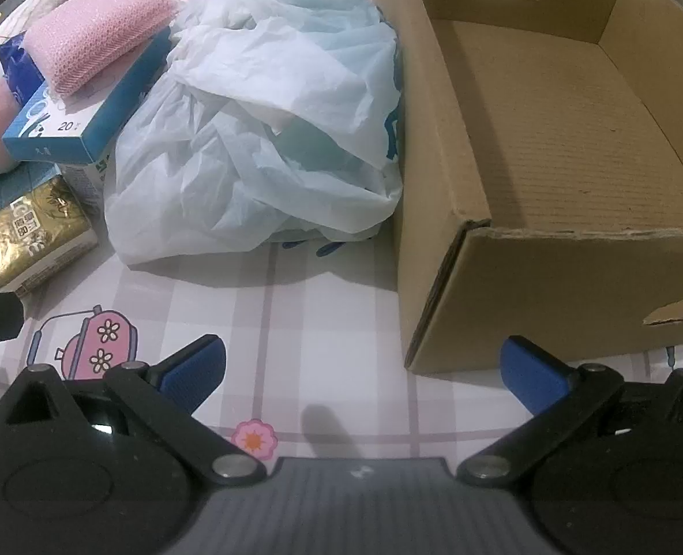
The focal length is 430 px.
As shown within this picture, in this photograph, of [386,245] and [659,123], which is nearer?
[386,245]

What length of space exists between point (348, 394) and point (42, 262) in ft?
0.68

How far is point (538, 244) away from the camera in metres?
0.12

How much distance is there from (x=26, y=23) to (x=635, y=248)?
580mm

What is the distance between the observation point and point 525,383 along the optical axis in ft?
0.36

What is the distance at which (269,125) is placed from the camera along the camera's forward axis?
0.18 metres

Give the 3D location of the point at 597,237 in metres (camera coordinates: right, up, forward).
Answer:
(0.082, 0.012, 0.120)

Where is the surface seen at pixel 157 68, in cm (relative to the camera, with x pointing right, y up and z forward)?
(-12.0, 13.1, 23.3)

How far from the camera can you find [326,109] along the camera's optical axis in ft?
0.59

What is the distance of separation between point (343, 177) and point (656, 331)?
0.19m

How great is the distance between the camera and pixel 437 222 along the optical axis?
0.477 ft

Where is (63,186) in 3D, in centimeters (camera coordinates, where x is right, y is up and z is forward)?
(-19.5, 5.9, 24.9)

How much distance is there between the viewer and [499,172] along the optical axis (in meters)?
0.29

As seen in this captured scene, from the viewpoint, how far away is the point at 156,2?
204 millimetres

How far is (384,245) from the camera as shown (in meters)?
0.27

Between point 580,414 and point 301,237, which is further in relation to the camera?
point 301,237

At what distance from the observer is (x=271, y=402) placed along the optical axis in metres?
0.22

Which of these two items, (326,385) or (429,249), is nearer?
(429,249)

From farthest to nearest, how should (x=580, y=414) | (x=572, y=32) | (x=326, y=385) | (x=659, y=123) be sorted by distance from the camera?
(x=572, y=32) > (x=659, y=123) > (x=326, y=385) > (x=580, y=414)

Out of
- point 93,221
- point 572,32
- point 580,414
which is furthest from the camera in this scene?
point 572,32

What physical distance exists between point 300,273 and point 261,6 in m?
0.16

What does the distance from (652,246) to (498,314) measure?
0.218ft

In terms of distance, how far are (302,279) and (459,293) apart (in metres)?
0.13
